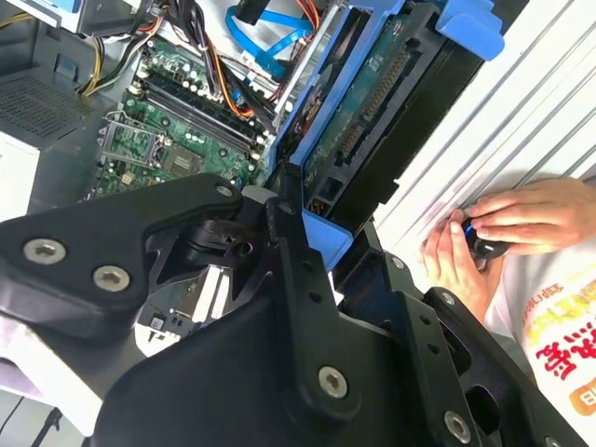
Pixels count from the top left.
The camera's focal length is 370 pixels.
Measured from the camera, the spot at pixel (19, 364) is 64 millimeters away.
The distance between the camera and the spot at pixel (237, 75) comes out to 368 millimeters.
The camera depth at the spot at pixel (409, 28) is 106 millimeters.
